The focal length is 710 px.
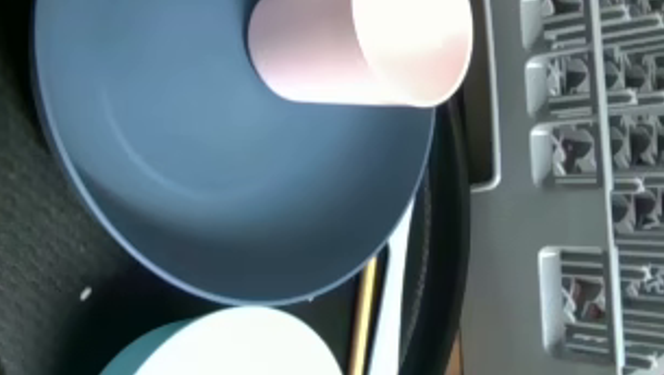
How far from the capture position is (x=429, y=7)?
310 mm

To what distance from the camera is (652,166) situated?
606 millimetres

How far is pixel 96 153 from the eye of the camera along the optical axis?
28.1 cm

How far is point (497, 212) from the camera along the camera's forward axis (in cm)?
42.6

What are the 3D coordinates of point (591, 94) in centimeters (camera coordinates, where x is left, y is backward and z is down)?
(-14.2, -38.3, -5.1)

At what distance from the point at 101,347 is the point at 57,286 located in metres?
0.031

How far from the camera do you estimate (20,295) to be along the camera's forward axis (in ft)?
0.874

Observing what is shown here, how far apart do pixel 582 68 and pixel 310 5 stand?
18.4 centimetres

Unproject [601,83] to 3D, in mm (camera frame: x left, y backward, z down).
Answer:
(-147, -378, -56)

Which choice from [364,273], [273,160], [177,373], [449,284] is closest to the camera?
[177,373]

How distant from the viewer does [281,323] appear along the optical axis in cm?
29.3

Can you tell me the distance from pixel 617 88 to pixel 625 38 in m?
0.051

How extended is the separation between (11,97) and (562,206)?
287mm

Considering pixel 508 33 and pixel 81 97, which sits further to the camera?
pixel 508 33

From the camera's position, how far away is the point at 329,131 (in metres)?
0.359

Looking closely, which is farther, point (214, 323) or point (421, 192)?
point (421, 192)

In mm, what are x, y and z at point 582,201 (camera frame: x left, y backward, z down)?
(-138, -390, 8)

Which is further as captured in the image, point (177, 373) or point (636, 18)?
point (636, 18)

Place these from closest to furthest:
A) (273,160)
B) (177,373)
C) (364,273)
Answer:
1. (177,373)
2. (273,160)
3. (364,273)

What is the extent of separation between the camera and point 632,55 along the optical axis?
1.973ft

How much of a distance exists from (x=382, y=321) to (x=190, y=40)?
18.3cm

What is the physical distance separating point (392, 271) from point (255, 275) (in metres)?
0.119

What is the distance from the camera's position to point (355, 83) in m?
0.287
